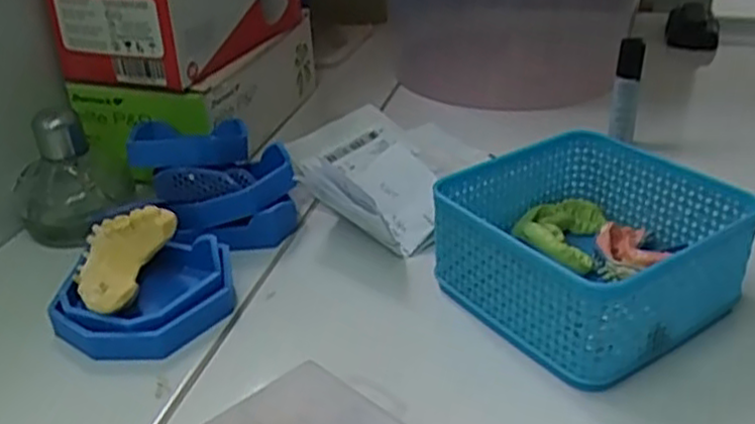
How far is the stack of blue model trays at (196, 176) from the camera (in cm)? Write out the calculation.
Opposite edges: (108, 209), (289, 234)
Real size ≈ 12.2 cm
Size in pixels = √((289 - 108)² + (234 - 209)²) = 183 px
Focal length ≈ 740 px
Distance = focal length × real size / size in pixels = 740 × 12.2 / 183 = 49.3 cm
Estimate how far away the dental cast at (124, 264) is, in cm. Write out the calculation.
Opposite edges: (154, 205), (88, 309)
Real size ≈ 6.9 cm
Size in pixels = √((154 - 88)² + (309 - 205)²) = 123 px
Distance = focal length × real size / size in pixels = 740 × 6.9 / 123 = 41.5 cm
